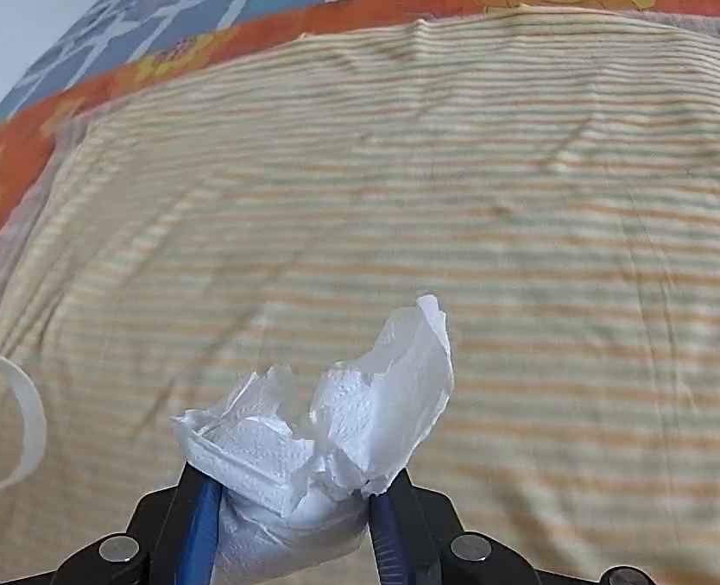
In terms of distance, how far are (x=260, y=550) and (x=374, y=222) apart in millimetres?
190

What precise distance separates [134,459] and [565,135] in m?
0.28

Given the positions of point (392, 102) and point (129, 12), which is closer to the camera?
point (392, 102)

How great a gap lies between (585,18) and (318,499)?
373 mm

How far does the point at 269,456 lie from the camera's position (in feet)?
0.32

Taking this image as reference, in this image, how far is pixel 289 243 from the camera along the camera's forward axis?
10.75 inches

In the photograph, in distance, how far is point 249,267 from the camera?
271mm

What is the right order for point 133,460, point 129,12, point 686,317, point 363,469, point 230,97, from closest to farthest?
point 363,469 → point 686,317 → point 133,460 → point 230,97 → point 129,12

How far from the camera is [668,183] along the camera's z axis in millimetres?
232

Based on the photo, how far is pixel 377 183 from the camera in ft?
0.93

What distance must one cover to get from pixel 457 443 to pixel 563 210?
0.402ft

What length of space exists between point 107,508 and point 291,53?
1.129 feet

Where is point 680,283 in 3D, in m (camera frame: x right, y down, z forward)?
(0.141, -0.005, 0.203)

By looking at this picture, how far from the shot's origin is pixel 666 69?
278 millimetres

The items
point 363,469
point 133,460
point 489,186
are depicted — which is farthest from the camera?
point 489,186

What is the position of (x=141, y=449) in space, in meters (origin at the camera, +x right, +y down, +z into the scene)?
(-0.102, 0.074, 0.227)

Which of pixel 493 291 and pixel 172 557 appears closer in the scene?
pixel 172 557

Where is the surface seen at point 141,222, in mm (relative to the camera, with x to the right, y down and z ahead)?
(-140, -47, 321)

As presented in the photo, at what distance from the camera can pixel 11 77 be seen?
0.86 metres

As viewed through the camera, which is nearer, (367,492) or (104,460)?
(367,492)

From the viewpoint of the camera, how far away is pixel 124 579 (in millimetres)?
67

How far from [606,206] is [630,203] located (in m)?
0.01

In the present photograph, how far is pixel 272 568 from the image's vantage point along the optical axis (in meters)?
0.10
